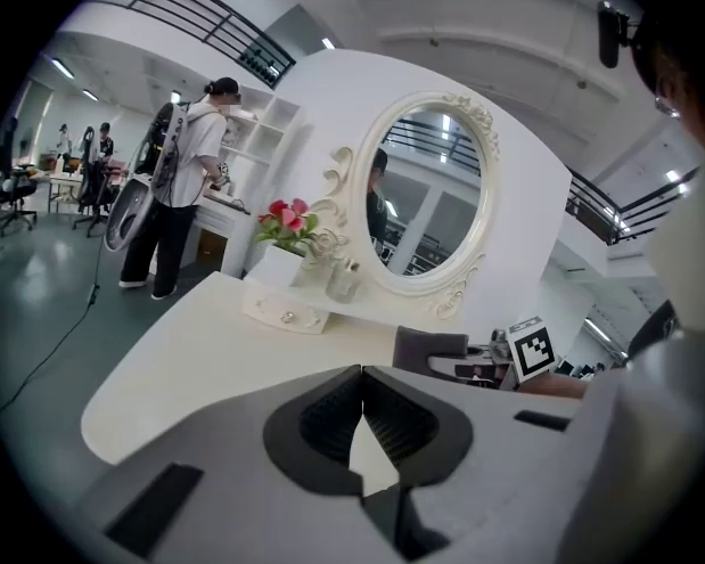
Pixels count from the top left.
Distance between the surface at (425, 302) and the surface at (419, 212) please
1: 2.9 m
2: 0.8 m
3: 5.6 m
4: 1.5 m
1

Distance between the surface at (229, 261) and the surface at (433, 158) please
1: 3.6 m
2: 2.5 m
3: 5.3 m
1

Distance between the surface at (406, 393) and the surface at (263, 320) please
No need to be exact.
0.3 m.

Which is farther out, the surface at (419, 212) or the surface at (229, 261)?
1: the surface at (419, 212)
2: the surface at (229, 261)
1

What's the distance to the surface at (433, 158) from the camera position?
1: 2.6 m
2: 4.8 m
1

